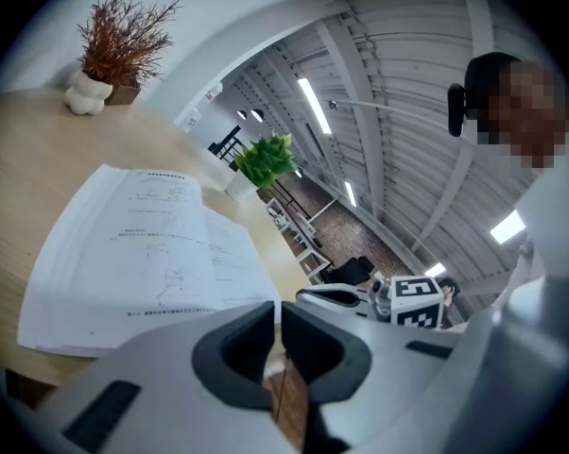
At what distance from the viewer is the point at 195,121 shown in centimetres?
147.8

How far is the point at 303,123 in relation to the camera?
357.2cm

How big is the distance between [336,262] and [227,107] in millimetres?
6069

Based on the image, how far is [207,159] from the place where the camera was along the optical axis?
0.60m

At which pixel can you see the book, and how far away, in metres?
[151, 255], 0.099 metres

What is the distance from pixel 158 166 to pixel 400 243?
478.9 cm

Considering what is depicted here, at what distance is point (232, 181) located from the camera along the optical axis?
49.6 centimetres

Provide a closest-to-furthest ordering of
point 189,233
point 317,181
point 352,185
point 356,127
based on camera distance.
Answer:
point 189,233 → point 356,127 → point 352,185 → point 317,181

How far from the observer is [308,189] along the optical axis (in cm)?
460.2

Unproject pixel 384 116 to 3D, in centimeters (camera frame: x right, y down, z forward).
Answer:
(159.1, -178.2, 169.5)

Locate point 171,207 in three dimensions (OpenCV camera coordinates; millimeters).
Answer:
(-144, -26, 154)

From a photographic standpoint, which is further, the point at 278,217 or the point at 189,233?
the point at 278,217

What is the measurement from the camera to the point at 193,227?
0.525 ft

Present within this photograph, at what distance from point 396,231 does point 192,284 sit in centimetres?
481.0

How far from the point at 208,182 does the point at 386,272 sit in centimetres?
459.9

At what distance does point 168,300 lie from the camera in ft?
0.27

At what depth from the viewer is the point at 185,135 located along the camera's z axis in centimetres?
58.1

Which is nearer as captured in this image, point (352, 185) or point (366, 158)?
point (366, 158)
